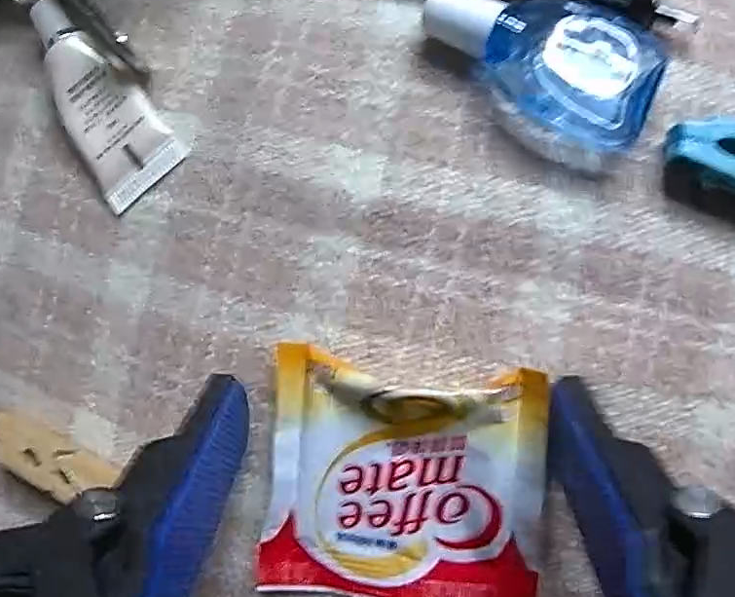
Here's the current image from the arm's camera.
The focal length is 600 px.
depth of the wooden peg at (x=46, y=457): 5.2 inches.
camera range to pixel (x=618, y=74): 4.5 inches.
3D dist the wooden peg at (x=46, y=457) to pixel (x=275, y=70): 4.4 inches.
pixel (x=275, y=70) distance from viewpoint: 5.4 inches.
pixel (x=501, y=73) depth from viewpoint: 4.8 inches.
